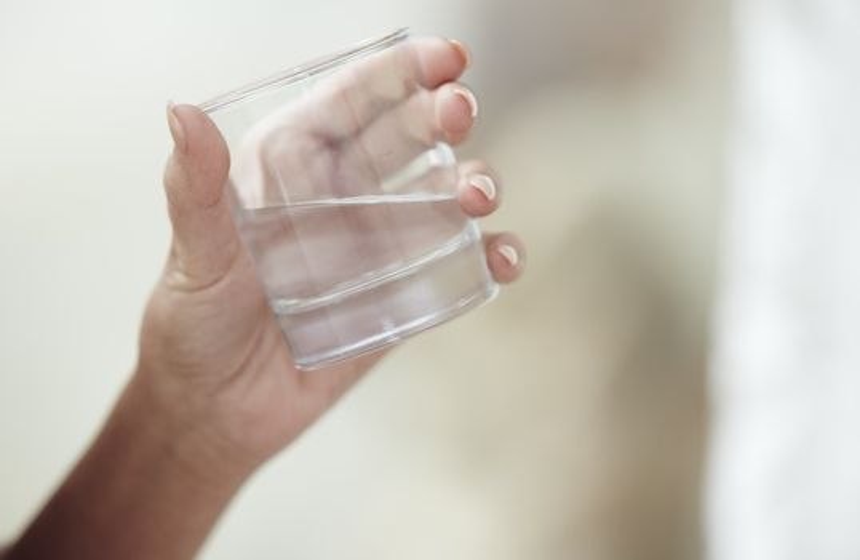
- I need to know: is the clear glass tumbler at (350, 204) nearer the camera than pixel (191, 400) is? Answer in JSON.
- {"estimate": true}
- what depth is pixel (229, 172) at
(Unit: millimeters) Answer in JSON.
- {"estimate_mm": 562}
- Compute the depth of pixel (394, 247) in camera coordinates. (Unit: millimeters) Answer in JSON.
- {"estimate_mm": 541}
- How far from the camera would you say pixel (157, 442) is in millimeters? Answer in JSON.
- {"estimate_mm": 649}
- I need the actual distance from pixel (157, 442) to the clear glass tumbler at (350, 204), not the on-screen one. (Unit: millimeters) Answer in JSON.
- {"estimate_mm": 164}
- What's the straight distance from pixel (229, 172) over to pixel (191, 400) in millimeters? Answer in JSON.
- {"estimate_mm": 118}
